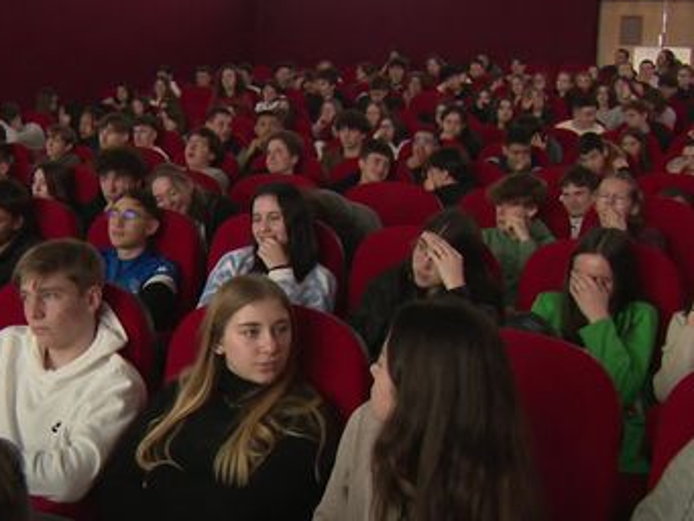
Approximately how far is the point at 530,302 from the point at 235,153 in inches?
183

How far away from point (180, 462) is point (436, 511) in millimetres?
794

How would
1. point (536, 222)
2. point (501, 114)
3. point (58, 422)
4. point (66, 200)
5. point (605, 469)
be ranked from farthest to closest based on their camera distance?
1. point (501, 114)
2. point (66, 200)
3. point (536, 222)
4. point (58, 422)
5. point (605, 469)

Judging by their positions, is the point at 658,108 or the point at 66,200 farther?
the point at 658,108

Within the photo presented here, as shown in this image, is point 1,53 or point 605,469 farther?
point 1,53

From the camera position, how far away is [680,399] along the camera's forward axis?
7.26 ft

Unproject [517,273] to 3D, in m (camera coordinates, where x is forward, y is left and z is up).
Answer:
(4.37, -0.67, -0.05)

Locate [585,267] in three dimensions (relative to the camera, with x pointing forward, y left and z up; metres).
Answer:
(3.21, -0.68, -0.02)

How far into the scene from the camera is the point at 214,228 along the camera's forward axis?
4880mm

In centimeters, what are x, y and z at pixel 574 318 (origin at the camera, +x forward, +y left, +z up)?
(326, -66, -17)

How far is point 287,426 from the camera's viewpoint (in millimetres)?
2352

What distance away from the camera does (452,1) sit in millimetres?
17870

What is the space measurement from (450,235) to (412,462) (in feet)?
5.83

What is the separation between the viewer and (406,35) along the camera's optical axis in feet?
59.5

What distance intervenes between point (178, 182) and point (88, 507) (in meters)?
2.49

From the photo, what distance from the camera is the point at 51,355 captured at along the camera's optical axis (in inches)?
107

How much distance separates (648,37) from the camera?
1736 centimetres

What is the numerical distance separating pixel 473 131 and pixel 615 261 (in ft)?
16.5

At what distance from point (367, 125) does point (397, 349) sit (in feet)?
18.4

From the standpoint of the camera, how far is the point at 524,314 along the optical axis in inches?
118

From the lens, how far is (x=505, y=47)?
58.6 ft

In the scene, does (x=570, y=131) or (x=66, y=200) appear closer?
(x=66, y=200)

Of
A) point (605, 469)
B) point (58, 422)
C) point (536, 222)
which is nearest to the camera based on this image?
point (605, 469)
